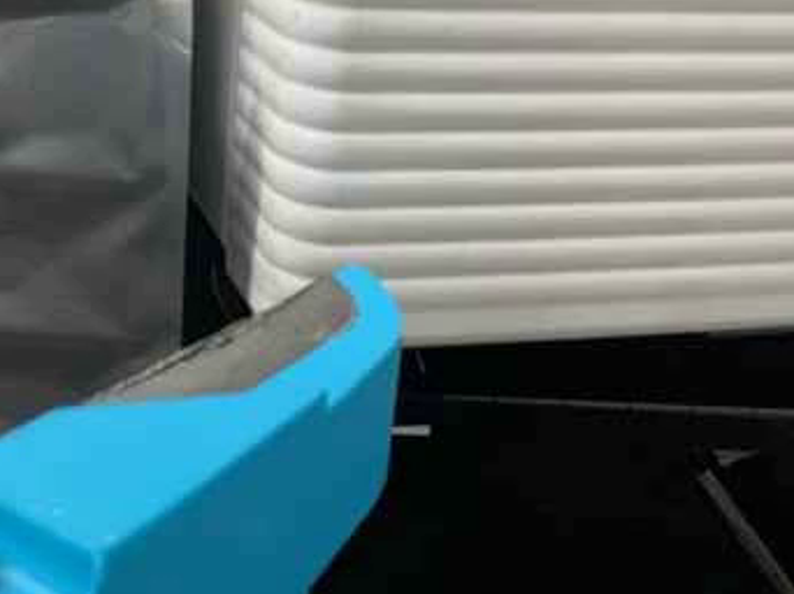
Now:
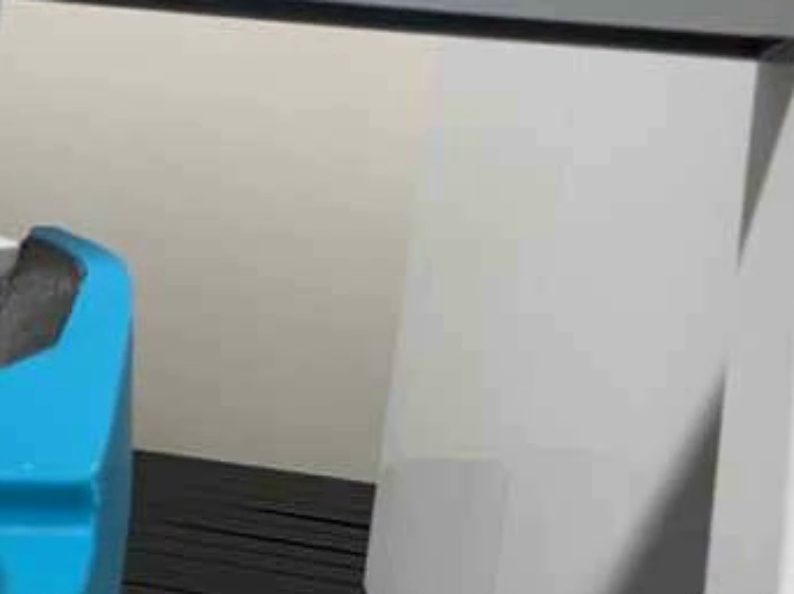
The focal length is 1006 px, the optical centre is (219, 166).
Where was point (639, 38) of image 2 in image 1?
out of view
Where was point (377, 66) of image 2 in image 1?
out of view
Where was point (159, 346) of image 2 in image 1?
out of view
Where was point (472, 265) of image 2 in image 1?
out of view
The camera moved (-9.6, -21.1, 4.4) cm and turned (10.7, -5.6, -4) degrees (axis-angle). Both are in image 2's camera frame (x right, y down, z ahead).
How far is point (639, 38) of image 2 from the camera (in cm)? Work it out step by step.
In image 1: out of view, so can't triangulate
Estimated depth ≈ 17.5 cm
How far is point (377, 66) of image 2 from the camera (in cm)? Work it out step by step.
In image 1: out of view, so can't triangulate
Estimated depth ≈ 81.5 cm
